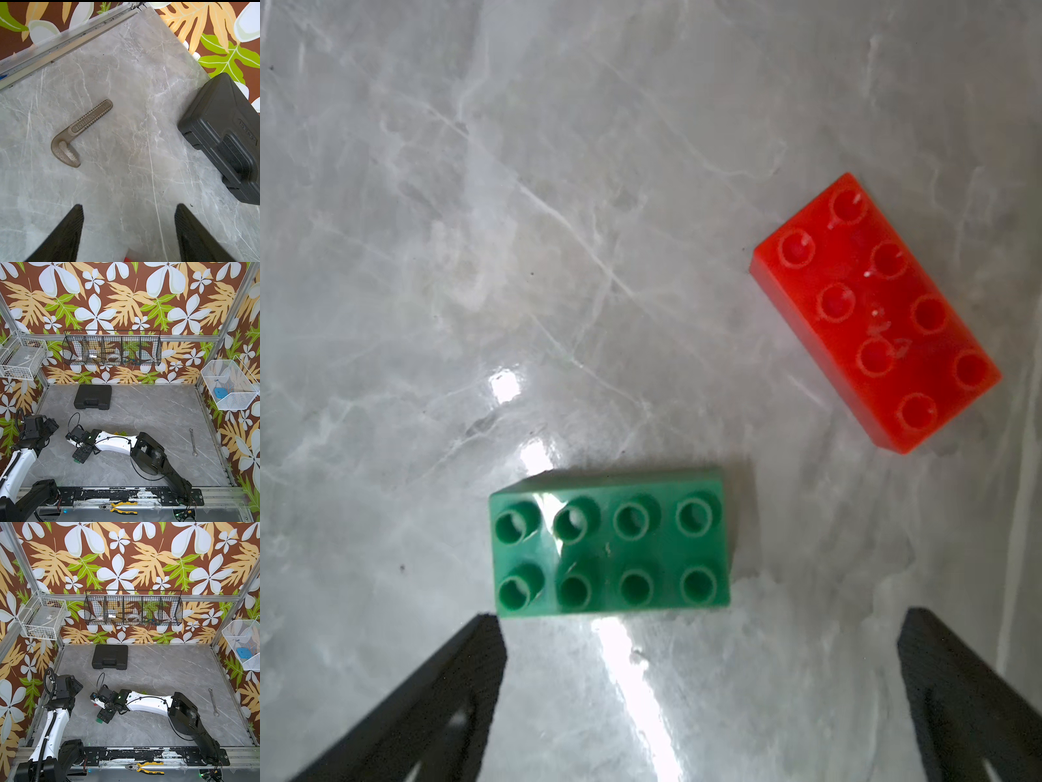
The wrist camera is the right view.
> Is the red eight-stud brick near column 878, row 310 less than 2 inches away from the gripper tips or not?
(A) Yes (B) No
(B)
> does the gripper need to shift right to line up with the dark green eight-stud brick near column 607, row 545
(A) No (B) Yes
(A)
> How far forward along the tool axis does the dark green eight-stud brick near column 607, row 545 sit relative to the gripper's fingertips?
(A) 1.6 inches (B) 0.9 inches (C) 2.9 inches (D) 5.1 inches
(B)
